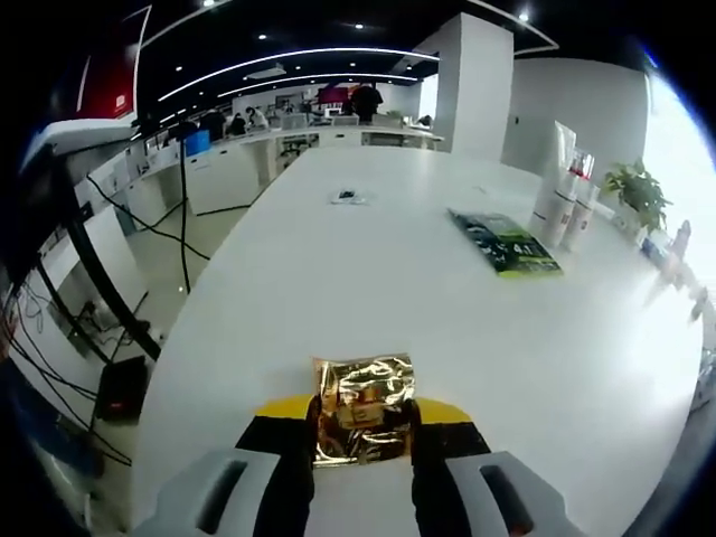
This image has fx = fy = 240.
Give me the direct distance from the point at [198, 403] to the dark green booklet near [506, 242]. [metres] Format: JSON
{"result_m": 0.350}
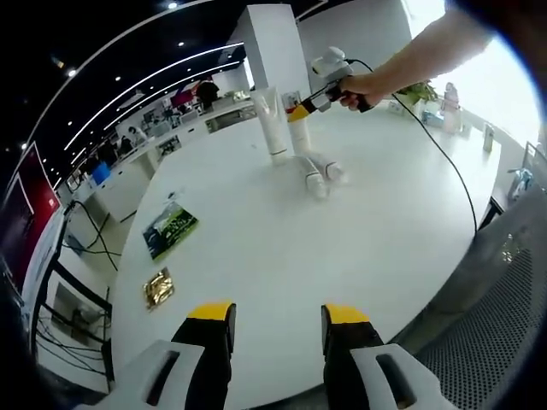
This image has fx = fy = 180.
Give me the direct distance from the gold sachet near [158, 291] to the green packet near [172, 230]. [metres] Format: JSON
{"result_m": 0.139}
